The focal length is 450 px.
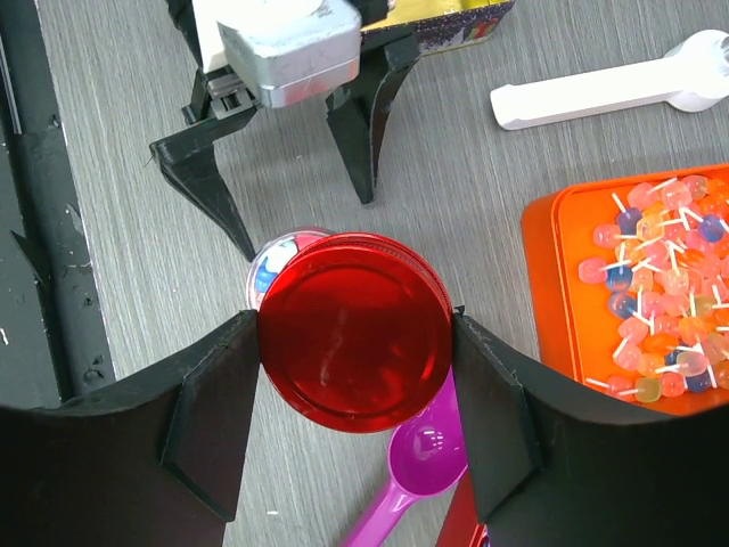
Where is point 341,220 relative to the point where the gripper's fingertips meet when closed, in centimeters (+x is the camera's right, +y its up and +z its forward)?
(-1.7, 6.0, 21.0)

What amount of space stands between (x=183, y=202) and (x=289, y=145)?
0.10m

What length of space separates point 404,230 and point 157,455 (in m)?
0.30

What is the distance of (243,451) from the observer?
0.406 ft

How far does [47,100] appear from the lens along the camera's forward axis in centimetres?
34.9

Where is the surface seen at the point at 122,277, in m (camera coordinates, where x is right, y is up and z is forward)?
(-0.190, -0.003, 0.345)

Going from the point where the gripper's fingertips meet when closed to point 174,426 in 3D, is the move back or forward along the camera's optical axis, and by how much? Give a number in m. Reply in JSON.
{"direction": "back", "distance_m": 0.070}

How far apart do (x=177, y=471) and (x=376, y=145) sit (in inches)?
9.43

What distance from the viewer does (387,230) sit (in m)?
0.36

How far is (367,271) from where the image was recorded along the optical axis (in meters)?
0.13

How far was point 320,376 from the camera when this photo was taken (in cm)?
14.1

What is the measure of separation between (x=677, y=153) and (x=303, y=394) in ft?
1.33

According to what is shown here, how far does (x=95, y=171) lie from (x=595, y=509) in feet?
1.27

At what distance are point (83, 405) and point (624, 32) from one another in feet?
1.54

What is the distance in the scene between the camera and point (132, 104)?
0.35m

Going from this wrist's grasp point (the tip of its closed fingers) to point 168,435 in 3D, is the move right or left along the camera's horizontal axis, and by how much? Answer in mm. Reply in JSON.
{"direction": "left", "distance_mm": 31}

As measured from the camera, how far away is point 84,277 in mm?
357

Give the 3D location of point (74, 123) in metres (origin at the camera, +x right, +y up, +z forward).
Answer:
(-0.227, 0.116, 0.343)

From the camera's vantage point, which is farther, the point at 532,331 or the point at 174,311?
the point at 532,331

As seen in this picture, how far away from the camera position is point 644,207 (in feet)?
1.21

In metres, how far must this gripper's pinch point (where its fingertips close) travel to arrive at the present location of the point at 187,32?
0.18

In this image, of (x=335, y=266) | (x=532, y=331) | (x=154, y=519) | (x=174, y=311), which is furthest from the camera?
(x=532, y=331)

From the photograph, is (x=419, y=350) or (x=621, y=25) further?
(x=621, y=25)

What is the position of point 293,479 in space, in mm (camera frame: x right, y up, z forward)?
(-58, -165, 355)

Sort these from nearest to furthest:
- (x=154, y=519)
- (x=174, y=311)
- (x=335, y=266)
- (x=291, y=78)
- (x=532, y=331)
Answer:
(x=154, y=519) → (x=335, y=266) → (x=291, y=78) → (x=174, y=311) → (x=532, y=331)

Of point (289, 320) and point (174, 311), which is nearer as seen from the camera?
point (289, 320)

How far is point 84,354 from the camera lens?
35.6 centimetres
